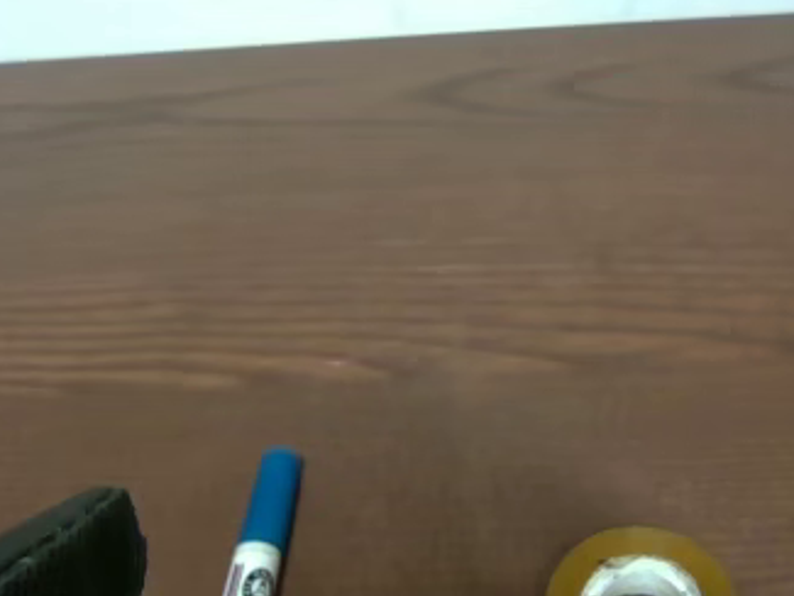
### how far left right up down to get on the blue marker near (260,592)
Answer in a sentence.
The gripper is lined up with the blue marker near (260,592) once it moves 0.074 m left and 0.128 m down.

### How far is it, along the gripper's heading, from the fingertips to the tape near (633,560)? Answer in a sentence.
Along the tool axis, the tape near (633,560) sits beyond the tool tip by 0.103 m.

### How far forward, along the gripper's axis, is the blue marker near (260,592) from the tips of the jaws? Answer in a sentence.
Moving straight along its axis, the tool tip reaches the level of the blue marker near (260,592) after 0.102 m.

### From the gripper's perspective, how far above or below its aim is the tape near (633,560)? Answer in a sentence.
The up/down offset of the tape near (633,560) from the tool axis, in the tool frame, is 0.115 m down.

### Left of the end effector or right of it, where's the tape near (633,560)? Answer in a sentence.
From the hand's current position, the tape near (633,560) is to the right.

